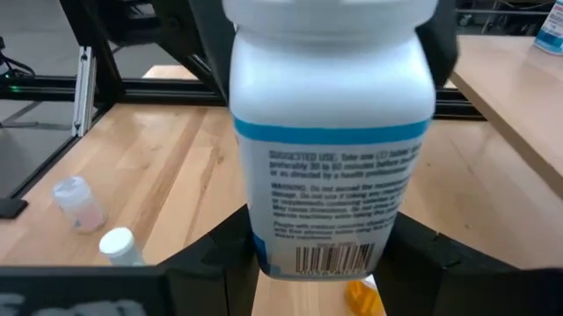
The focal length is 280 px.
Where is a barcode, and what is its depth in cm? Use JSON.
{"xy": [337, 260], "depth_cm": 7.7}
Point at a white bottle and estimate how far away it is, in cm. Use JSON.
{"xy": [332, 93], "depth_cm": 4.9}
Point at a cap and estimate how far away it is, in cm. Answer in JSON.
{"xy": [118, 240], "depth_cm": 24.2}
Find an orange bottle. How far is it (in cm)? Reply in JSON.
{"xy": [362, 298], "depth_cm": 24.1}
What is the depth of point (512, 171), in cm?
40.6
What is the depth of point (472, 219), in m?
0.341
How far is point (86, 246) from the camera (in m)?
0.304
